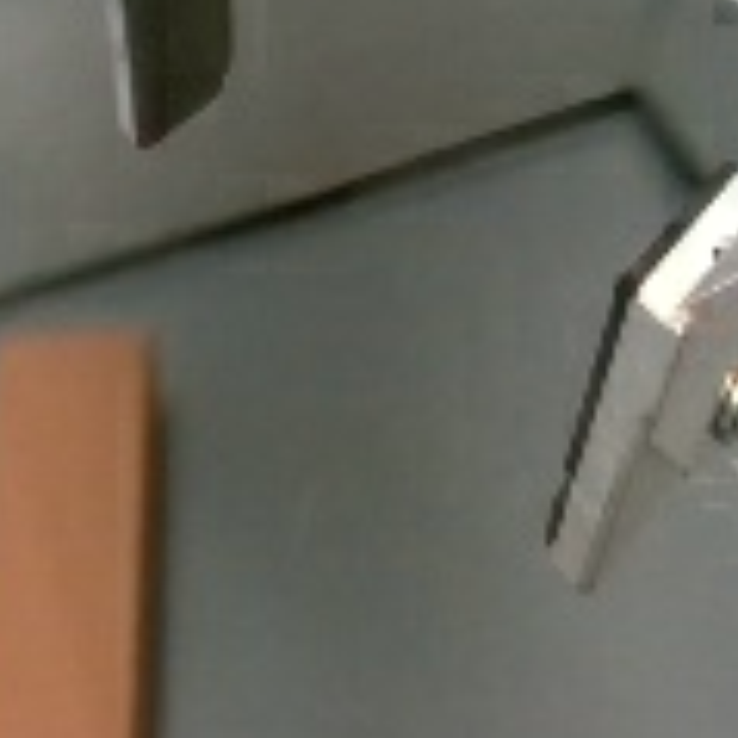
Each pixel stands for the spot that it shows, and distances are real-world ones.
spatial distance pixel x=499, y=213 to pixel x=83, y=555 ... 186 millimeters
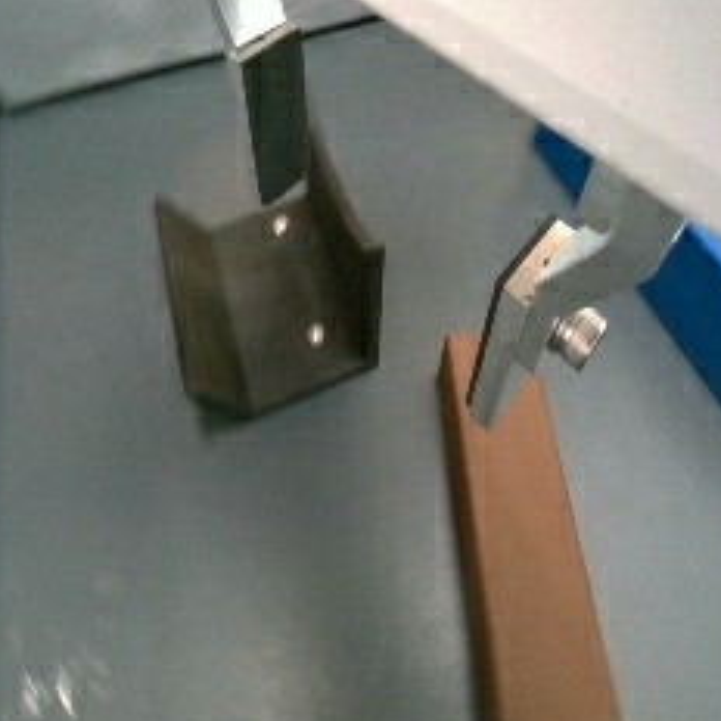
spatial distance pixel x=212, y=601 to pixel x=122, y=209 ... 234 millimeters
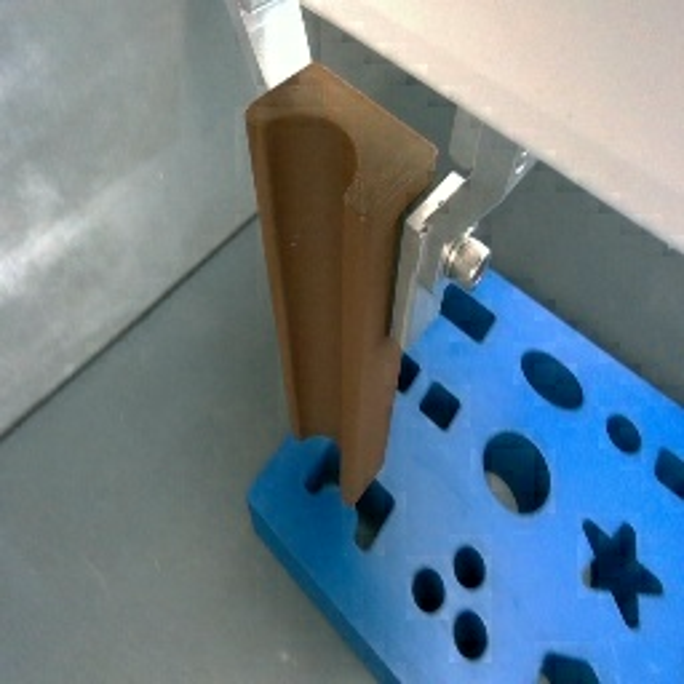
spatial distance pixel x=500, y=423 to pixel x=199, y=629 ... 219 millimeters
